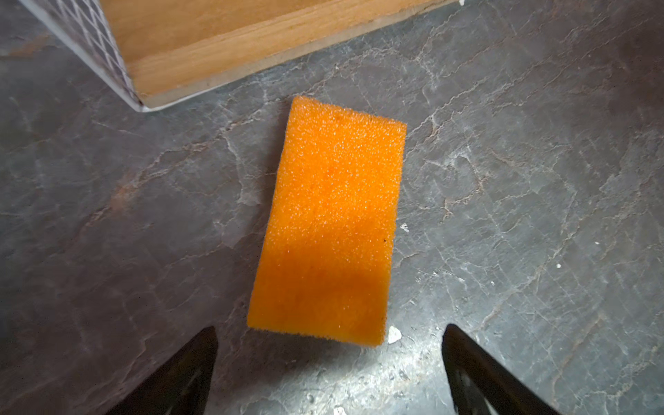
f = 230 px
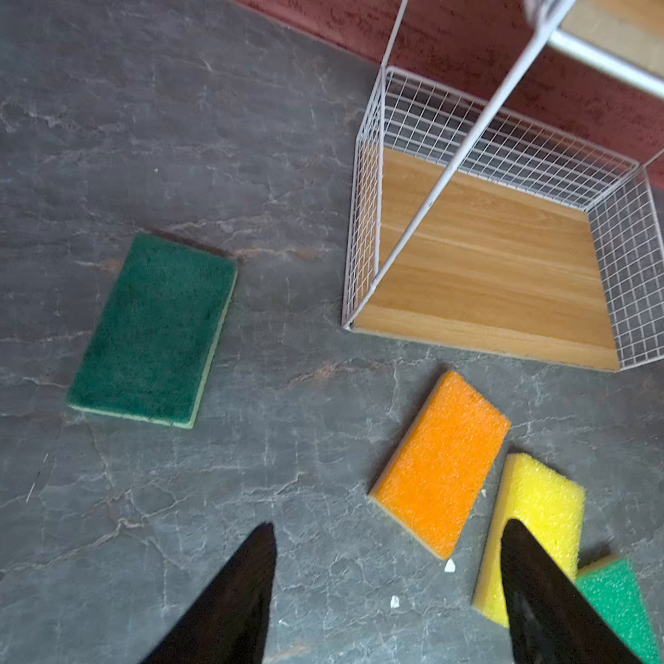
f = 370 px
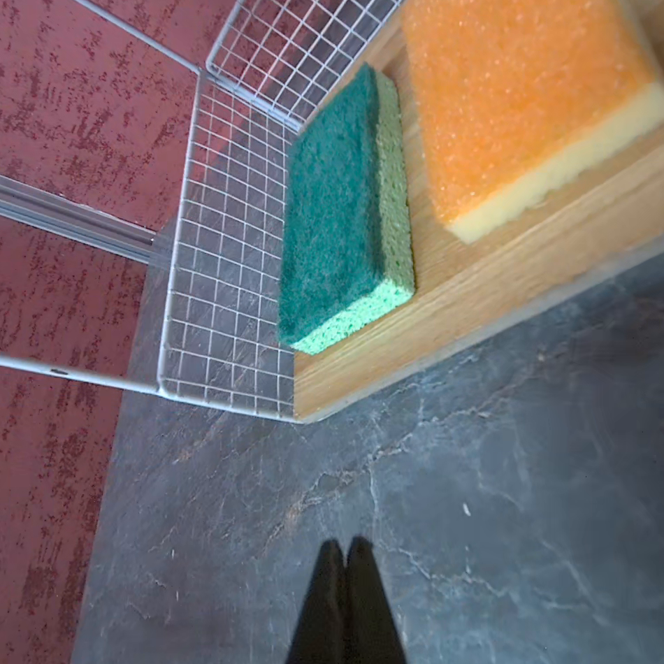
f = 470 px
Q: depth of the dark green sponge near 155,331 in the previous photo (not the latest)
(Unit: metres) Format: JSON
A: {"estimate_m": 0.247}
